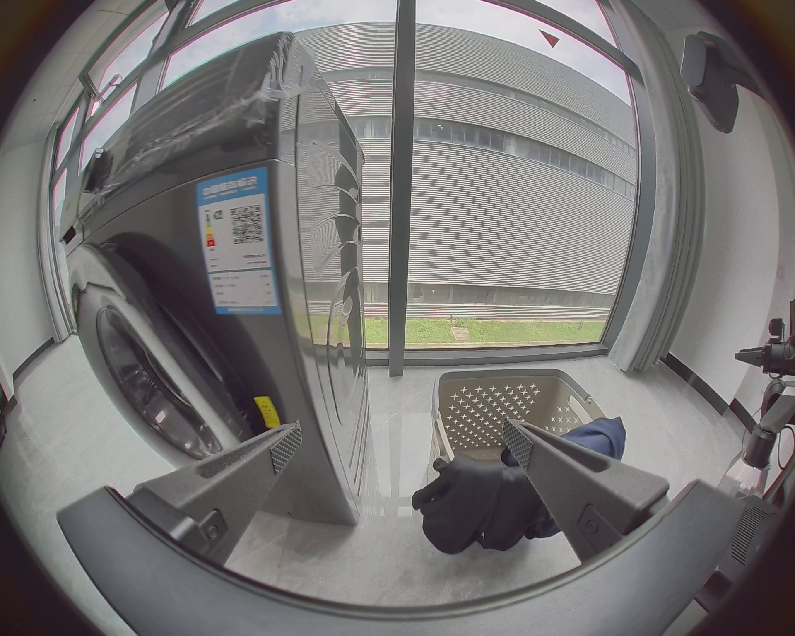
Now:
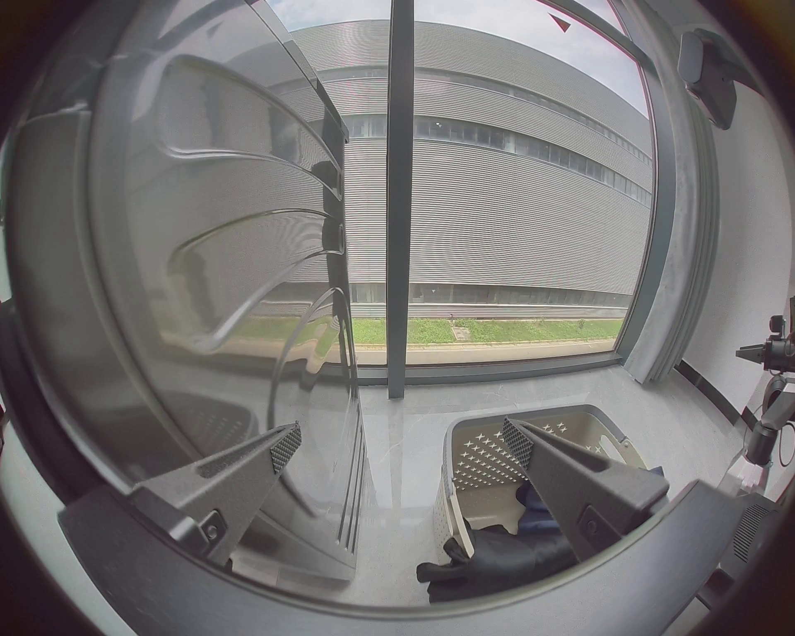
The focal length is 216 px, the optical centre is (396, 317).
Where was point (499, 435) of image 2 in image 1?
[480, 390]
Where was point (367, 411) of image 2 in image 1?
[371, 387]
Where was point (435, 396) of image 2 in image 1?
[430, 375]
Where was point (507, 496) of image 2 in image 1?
[492, 457]
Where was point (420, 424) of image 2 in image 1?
[417, 398]
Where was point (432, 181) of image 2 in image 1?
[433, 183]
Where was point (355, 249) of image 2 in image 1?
[363, 245]
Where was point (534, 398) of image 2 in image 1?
hidden
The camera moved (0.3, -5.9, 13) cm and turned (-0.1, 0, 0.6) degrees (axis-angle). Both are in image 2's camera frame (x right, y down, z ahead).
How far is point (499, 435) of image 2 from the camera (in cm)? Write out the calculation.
Match in image 1: (480, 390)
Lens distortion: too large to triangulate
Estimated depth ≈ 38.0 cm
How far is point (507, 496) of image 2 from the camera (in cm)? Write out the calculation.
Match in image 1: (492, 457)
Lens distortion: too large to triangulate
Estimated depth ≈ 46.1 cm
